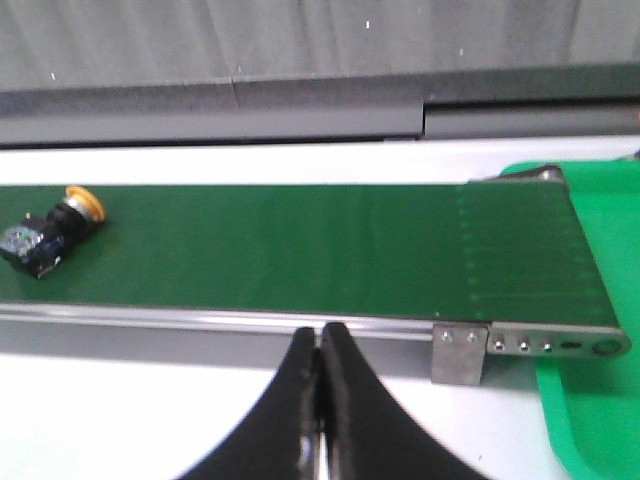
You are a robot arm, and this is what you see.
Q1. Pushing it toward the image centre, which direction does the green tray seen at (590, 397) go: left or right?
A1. left

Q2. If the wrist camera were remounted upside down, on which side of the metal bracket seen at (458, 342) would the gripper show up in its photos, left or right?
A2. right

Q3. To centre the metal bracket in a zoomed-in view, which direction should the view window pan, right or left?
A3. right

